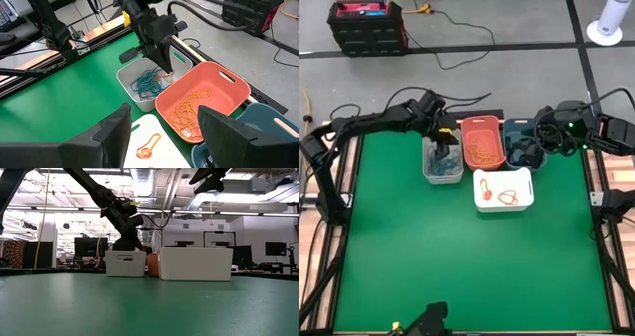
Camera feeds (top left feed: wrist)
[INFO] the coral basket at (205, 100) left-right relation to gripper: Right
[INFO] the coral basket at (205, 100) along-axis offset from the jaw tips: 29.3 cm
